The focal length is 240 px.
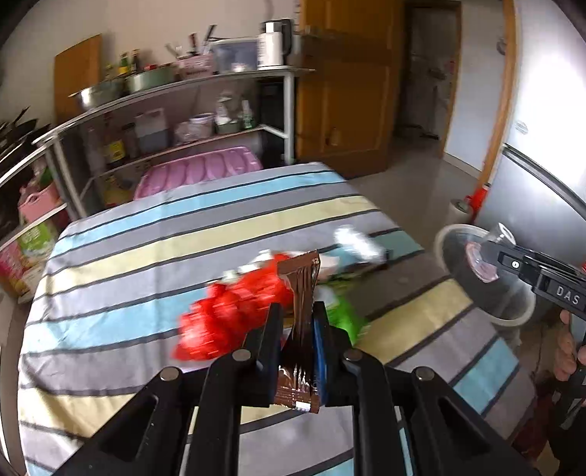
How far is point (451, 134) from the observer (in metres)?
1.939

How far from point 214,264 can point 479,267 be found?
277 millimetres

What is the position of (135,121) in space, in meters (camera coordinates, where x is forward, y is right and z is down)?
(0.853, -0.753, -0.564)

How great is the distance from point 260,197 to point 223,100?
85.3cm

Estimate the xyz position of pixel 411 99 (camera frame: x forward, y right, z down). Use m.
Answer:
(2.486, 1.571, -1.867)

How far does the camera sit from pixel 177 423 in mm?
43

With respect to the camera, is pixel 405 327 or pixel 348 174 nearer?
pixel 405 327

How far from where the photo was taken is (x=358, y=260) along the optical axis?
10.64 inches

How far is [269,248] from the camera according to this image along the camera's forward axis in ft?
0.941

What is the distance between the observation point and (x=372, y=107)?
1.282m

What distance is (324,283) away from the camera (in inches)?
7.43

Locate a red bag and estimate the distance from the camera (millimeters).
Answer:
(229, 314), 160 millimeters

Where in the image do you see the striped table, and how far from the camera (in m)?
(152, 260), 0.266 m

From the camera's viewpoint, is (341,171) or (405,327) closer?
(405,327)

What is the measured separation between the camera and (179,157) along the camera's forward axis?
1.090 m

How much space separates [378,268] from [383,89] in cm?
147.1

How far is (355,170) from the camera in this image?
1.516m

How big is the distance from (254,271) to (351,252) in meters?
0.121

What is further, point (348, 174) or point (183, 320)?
point (348, 174)
